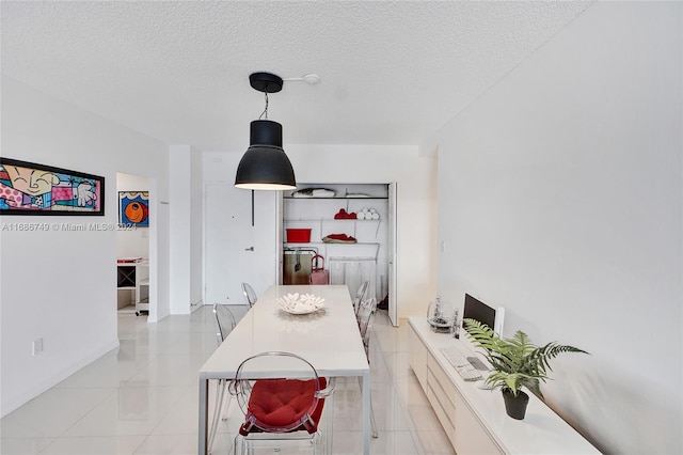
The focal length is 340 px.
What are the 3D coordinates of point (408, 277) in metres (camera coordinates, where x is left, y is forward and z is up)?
(-0.97, 4.93, -0.72)

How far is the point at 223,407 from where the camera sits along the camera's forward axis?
2615mm

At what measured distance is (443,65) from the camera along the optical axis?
233cm

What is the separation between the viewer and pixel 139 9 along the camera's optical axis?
1.70 meters

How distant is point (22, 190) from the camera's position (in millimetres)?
2621

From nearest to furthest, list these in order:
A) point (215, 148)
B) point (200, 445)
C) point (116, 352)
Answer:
point (200, 445)
point (116, 352)
point (215, 148)

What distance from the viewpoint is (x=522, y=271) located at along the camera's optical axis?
221 centimetres

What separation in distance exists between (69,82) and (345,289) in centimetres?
302

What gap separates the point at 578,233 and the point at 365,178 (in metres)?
3.46

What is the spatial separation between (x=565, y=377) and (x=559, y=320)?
0.97 feet

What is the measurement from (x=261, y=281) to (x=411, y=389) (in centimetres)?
317

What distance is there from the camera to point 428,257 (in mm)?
4949

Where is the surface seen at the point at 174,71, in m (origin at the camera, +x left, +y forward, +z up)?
(1.19, 2.41, 1.12)

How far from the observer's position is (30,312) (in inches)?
107

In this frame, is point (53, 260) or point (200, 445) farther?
point (53, 260)

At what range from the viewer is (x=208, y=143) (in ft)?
15.7

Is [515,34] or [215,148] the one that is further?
[215,148]

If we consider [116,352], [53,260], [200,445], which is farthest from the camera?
[116,352]

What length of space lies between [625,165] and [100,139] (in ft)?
14.3

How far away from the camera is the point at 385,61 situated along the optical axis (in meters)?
2.26

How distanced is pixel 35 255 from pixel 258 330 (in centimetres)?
204

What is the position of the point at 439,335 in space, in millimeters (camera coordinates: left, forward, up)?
(-767, 2650, -851)

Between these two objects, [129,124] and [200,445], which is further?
[129,124]
